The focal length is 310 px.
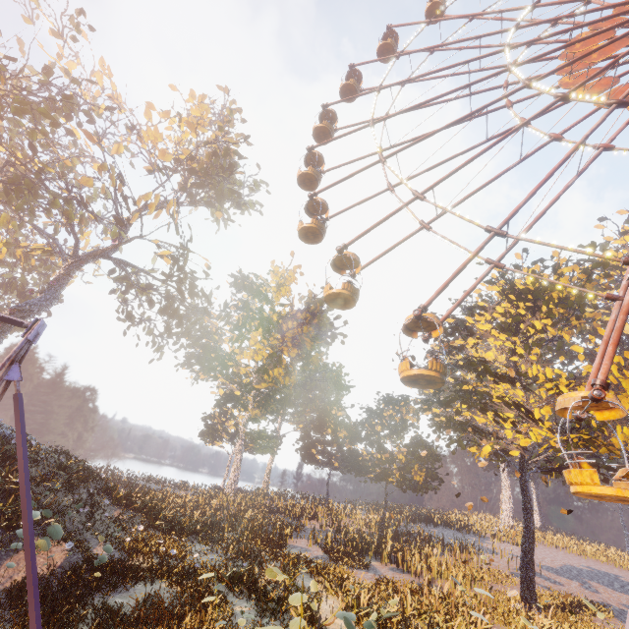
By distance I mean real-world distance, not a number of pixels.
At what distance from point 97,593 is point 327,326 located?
41495mm

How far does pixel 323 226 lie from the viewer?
1853cm

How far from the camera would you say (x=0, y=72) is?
505 inches

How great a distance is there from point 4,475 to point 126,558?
625 centimetres

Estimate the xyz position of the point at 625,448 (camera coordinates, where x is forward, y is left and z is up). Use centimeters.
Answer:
(1648, -1630, -703)

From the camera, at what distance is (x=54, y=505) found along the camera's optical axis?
14.1 m

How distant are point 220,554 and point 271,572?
17045 millimetres

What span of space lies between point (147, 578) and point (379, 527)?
2246 cm

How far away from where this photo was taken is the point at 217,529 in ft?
70.3

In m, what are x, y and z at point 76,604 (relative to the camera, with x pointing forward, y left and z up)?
(9.69, 7.34, -8.95)

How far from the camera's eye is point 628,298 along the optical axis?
9.27 m

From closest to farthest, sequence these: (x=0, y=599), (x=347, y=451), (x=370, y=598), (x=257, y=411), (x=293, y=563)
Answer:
(x=0, y=599) → (x=370, y=598) → (x=293, y=563) → (x=347, y=451) → (x=257, y=411)

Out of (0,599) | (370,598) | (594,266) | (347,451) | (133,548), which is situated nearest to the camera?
(0,599)

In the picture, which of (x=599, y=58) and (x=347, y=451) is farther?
(x=347, y=451)

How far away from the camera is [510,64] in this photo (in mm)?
17312

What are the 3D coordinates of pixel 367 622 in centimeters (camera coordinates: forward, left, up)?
(323, -54, -317)

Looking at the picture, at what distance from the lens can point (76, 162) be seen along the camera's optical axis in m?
21.6

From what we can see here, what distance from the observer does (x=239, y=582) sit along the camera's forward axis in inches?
515

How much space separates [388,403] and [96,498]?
72.1 feet

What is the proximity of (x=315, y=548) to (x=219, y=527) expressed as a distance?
6.78 meters

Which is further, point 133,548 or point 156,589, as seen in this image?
point 133,548

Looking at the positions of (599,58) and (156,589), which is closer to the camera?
(156,589)

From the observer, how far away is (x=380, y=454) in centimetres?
2502
